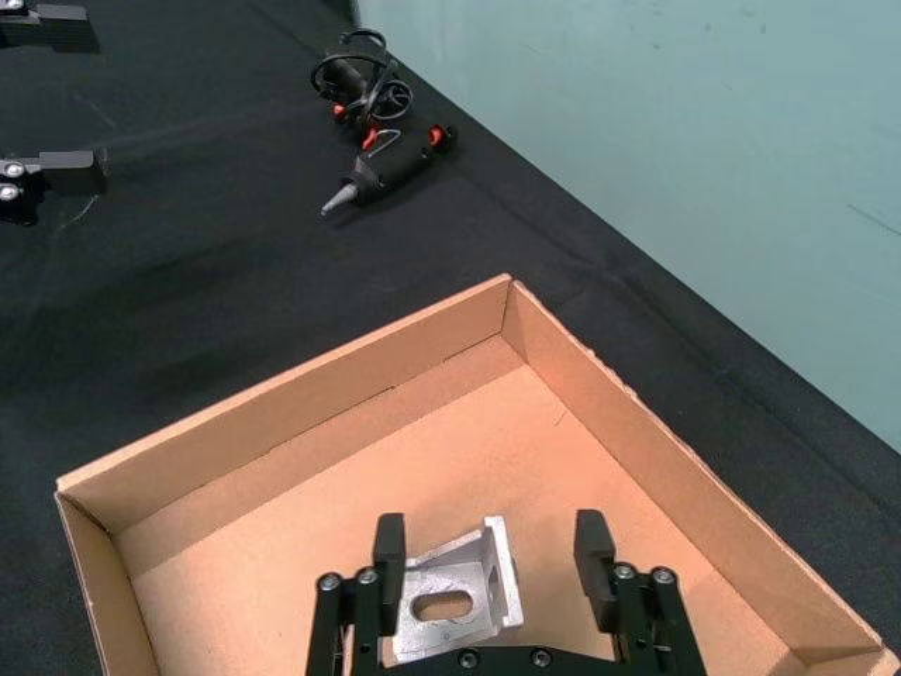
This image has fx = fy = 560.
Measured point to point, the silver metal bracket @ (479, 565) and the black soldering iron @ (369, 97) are 29.5cm apart.
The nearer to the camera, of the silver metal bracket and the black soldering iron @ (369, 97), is the silver metal bracket.
